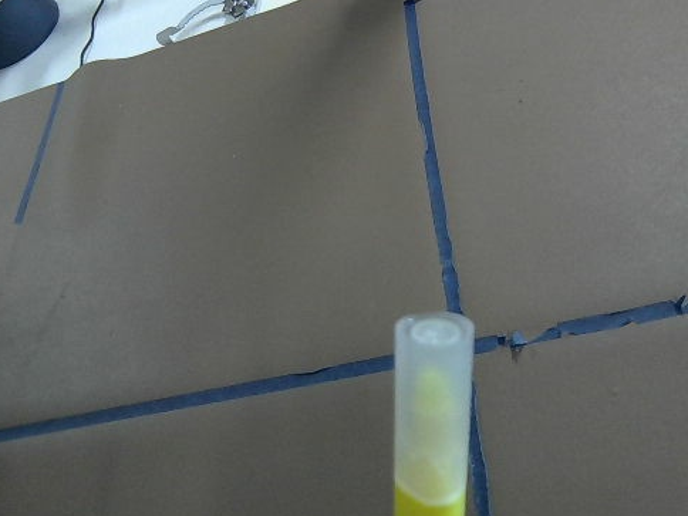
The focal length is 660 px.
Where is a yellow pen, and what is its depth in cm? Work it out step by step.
Location: (434, 343)
Edges: (396, 434), (468, 435)
Size in the image = √((468 - 396)² + (435 - 434)²) = 72 px
Physical size ≈ 1.5 cm
Depth = focal length × physical size / size in the image = 660 × 1.5 / 72 = 13.8 cm
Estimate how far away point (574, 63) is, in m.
0.497
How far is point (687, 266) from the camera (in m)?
0.384
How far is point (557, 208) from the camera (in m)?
0.434
